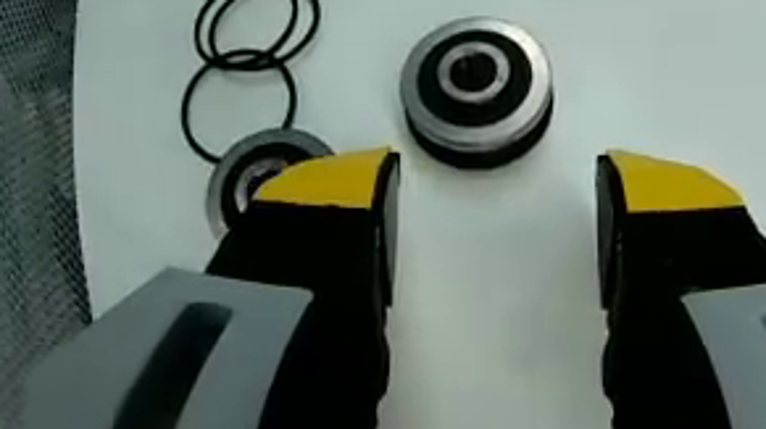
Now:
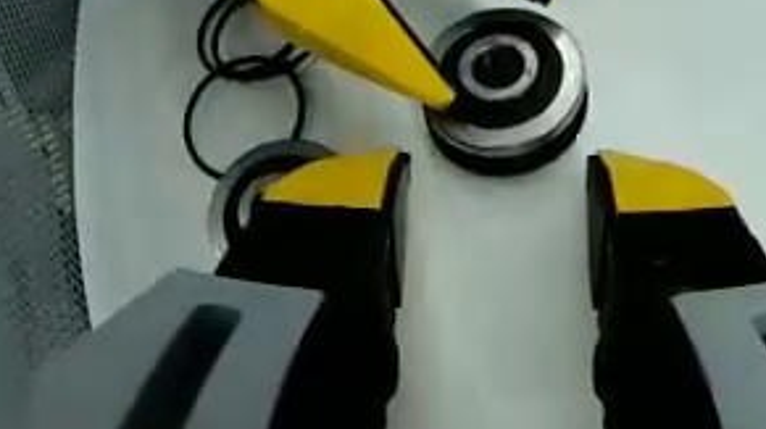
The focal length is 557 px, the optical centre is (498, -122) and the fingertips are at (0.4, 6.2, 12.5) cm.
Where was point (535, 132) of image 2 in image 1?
[506, 130]
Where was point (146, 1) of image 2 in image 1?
out of view
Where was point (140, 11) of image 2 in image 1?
[138, 0]
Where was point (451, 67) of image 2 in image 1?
[431, 69]
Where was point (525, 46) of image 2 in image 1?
[498, 53]
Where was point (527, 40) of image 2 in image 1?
[500, 49]
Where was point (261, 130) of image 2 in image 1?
[255, 118]
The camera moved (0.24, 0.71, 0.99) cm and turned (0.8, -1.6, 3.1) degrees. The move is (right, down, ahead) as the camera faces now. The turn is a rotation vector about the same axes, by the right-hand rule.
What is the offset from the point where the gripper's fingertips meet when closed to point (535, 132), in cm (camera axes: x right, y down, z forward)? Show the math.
Same point in image 1: (506, 130)
Lens distortion: too large to triangulate
Estimated depth ≈ 11.8 cm
Right of the camera ≈ 0.9 cm
Down from the camera ≈ 5.8 cm
From the fingertips = (right, down, depth) − fingertips = (0.9, 5.8, 11.8) − (0.4, 6.2, 12.5) = (0.5, -0.4, -0.7) cm
Is that point where the fingertips would close? yes
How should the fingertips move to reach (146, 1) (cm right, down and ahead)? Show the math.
Same point in image 1: out of view, so can't triangulate
Estimated depth ≈ 18.8 cm
Right of the camera ≈ -14.1 cm
Down from the camera ≈ 4.9 cm
From the fingertips = (right, down, depth) − fingertips = (-14.1, 4.9, 18.8) − (0.4, 6.2, 12.5) = (-14.5, -1.3, 6.3) cm
Is that point where the fingertips would close? no
